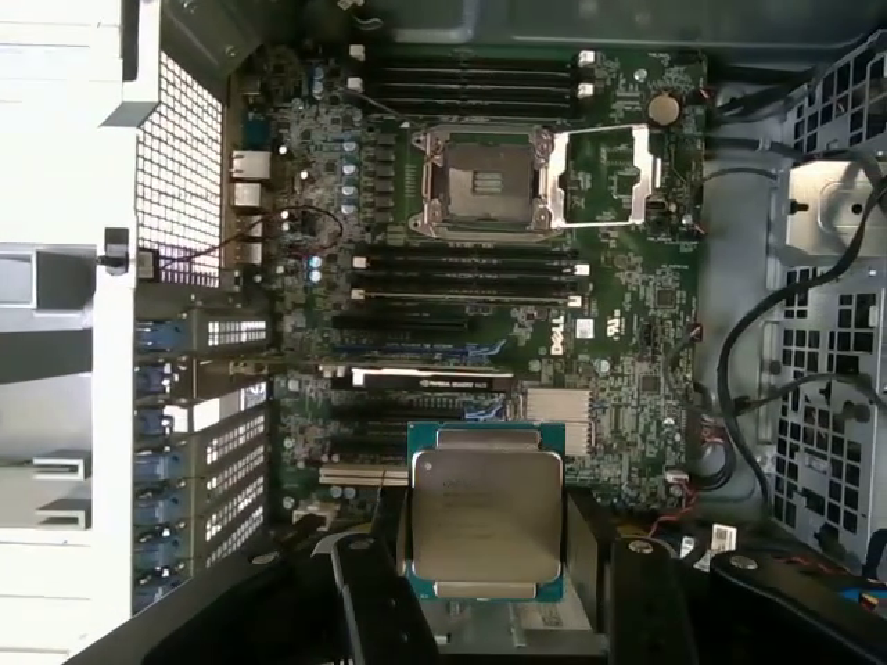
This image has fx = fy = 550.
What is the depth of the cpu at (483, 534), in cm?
15.7
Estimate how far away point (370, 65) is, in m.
0.358
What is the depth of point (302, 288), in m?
0.370
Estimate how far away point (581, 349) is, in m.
0.371
